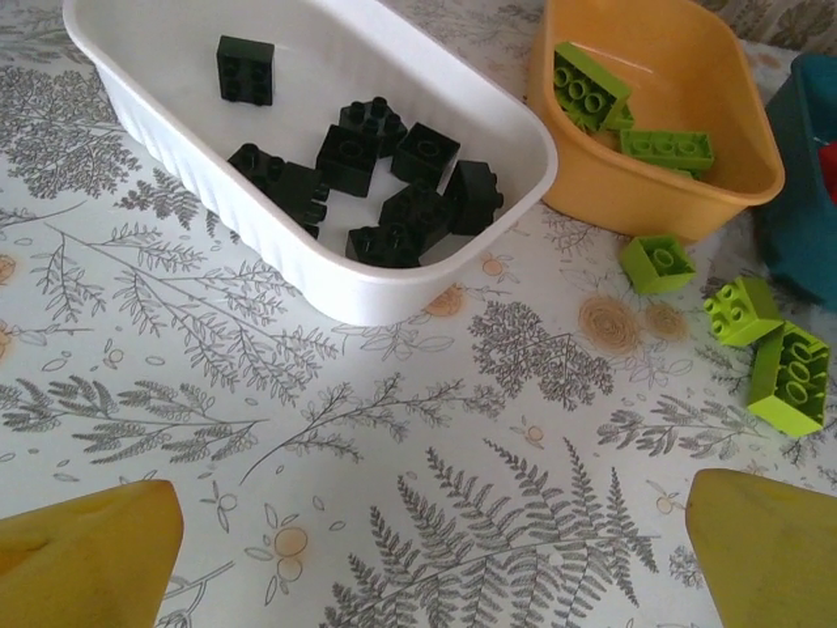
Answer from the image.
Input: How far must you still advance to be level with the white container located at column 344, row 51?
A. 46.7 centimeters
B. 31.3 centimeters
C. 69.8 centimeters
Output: B.
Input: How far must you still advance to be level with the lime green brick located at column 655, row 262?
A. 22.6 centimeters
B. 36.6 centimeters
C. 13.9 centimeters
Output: A.
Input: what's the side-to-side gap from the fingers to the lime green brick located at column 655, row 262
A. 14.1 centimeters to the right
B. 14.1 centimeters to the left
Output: A.
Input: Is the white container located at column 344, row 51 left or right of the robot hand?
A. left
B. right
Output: A.
